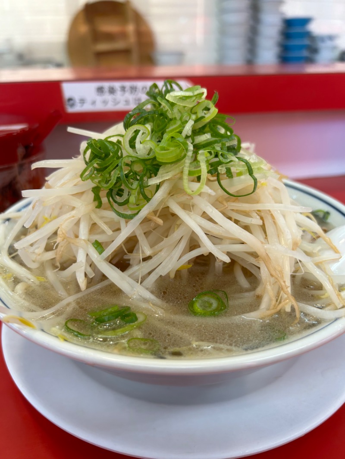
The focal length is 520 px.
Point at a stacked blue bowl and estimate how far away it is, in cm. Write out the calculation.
Position in the image: (296, 40)
Edge pixels: (293, 63), (297, 17)
Size in the image = sqrt((297 - 293)**2 + (63 - 17)**2) = 46 px
True size ~ 19.0 cm
Depth = focal length * true size / size in the image = 520 * 19.0 / 46 = 214.8 cm
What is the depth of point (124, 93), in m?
1.463
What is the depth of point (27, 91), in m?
1.394
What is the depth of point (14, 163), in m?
1.268
